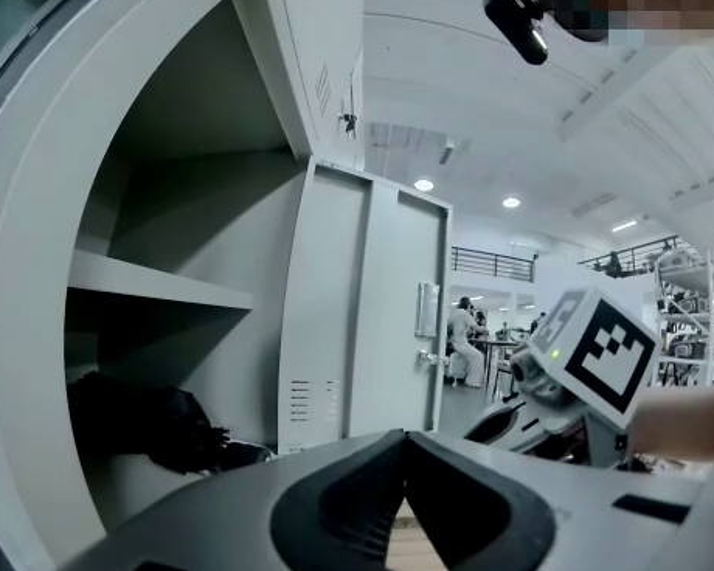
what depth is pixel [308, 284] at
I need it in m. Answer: 0.327 meters
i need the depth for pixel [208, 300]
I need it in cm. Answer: 22.4 centimeters
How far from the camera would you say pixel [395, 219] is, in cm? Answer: 36.8 centimeters
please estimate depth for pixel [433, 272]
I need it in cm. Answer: 38.9 centimeters
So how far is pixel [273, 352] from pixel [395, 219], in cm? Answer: 26.8 centimeters
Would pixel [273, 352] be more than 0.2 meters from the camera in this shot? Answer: yep
